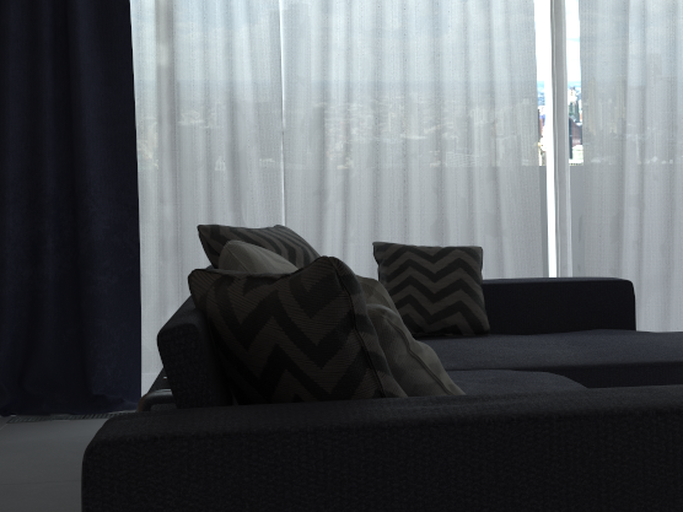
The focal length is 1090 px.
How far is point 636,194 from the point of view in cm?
467

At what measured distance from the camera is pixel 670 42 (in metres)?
4.63

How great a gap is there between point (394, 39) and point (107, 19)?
119cm

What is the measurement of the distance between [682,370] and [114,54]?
2589mm

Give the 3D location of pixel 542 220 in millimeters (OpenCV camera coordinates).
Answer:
(898, -159, 4801)

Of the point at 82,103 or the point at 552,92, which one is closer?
the point at 82,103

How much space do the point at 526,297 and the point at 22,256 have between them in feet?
6.64

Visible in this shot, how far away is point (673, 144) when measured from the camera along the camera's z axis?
464 cm

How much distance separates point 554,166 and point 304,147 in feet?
3.66

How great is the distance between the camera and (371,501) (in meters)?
1.27

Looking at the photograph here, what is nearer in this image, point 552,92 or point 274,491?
point 274,491

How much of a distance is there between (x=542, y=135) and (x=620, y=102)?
0.38m

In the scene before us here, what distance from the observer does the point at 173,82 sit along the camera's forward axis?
14.8ft

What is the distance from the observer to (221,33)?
4563 millimetres

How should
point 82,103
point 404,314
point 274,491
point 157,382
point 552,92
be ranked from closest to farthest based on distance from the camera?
point 274,491, point 157,382, point 404,314, point 82,103, point 552,92

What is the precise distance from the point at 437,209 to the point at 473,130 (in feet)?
1.25

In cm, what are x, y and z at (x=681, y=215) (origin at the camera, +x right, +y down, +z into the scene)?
(150, -18, 471)

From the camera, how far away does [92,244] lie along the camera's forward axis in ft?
14.6

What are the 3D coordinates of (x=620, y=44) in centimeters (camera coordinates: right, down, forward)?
(121, -91, 460)

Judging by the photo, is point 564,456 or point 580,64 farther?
point 580,64

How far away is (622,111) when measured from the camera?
15.1 ft

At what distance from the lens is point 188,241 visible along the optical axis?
15.0 feet

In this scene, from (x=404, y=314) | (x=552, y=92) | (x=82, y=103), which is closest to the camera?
(x=404, y=314)
